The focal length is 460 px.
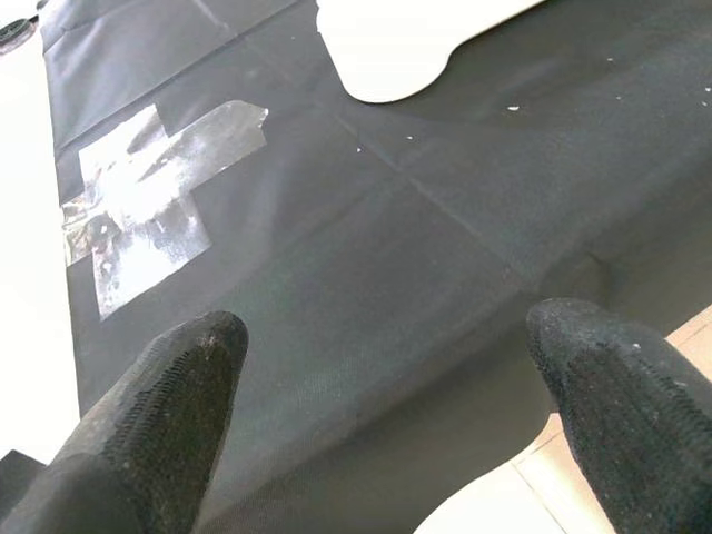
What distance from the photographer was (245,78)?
1.068 ft

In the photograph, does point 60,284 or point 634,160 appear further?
point 60,284

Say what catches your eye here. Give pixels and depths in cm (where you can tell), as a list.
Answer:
- tape (146, 211)
- tabletop (367, 245): 21.7 cm

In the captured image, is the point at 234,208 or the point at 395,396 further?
the point at 234,208

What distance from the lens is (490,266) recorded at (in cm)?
19.5

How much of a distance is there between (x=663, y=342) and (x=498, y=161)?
0.522ft

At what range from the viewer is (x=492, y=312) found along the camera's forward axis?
188 millimetres

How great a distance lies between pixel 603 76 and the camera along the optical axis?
224mm

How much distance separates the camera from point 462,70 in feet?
0.83

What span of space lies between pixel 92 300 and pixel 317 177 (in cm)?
14.5

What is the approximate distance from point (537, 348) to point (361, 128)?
192 millimetres

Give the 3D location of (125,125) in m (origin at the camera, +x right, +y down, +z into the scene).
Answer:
(-0.182, -0.111, 0.349)

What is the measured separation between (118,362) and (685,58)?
1.024ft

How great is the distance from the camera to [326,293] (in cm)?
21.2

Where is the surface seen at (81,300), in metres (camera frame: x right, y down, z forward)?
(-0.159, 0.019, 0.258)

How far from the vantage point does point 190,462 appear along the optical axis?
69 mm

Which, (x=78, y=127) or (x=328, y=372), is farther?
(x=78, y=127)

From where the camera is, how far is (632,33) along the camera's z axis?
23.1 cm
